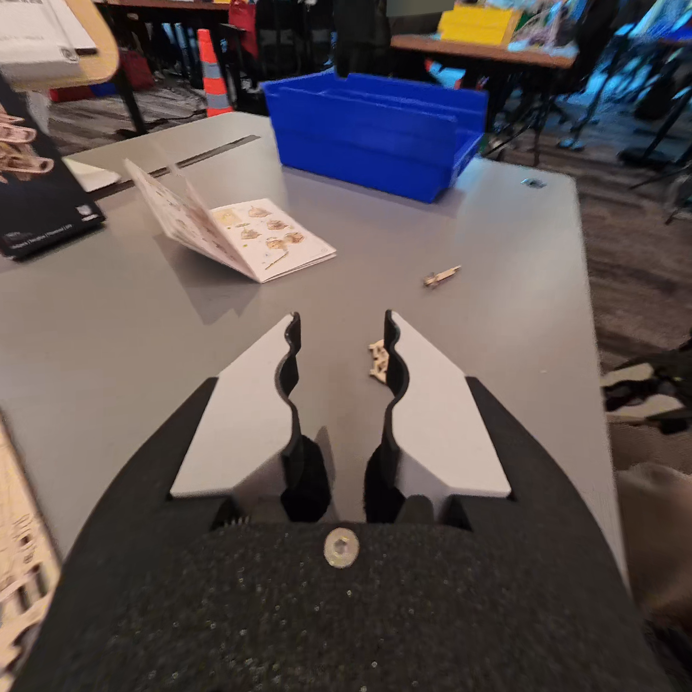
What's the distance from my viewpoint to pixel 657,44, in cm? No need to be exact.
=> 362 cm
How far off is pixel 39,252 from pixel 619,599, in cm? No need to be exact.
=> 45 cm
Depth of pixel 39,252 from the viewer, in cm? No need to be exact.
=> 30 cm
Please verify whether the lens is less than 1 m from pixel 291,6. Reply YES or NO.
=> NO
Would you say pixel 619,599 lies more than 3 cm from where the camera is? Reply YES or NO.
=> YES
